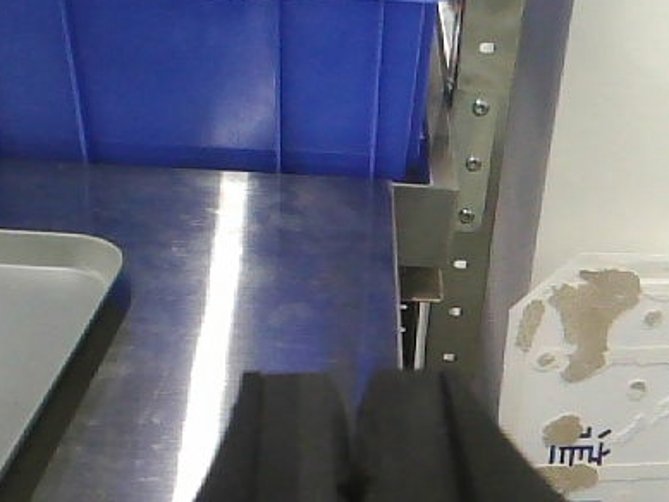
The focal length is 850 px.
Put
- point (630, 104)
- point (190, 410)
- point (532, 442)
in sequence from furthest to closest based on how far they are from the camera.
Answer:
point (532, 442) → point (630, 104) → point (190, 410)

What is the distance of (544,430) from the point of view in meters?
0.917

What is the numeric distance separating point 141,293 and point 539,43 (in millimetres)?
527

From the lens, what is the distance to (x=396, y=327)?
0.418 metres

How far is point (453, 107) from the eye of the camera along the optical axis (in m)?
0.714

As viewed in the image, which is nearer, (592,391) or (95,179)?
(95,179)

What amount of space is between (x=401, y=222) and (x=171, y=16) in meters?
0.208

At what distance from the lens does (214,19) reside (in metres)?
0.535

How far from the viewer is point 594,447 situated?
930mm

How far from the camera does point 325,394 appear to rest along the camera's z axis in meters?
0.107

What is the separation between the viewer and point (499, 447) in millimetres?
95

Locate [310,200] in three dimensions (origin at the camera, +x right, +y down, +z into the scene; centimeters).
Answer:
(-1.5, -3.3, 54.4)

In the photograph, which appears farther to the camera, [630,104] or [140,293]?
[630,104]

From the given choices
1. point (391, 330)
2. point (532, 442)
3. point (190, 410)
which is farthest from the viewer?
point (532, 442)

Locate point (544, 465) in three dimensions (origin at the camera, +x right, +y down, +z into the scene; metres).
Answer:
(0.225, 0.229, 0.934)

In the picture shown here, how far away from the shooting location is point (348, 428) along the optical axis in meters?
0.102

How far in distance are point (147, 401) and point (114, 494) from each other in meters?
0.052

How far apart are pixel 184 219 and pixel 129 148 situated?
0.364 feet

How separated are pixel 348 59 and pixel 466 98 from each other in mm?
186

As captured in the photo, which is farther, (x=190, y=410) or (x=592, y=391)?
(x=592, y=391)

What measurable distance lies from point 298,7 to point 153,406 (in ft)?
0.917

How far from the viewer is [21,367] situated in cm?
37.2

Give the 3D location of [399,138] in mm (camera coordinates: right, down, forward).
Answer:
(45, -78, 582)
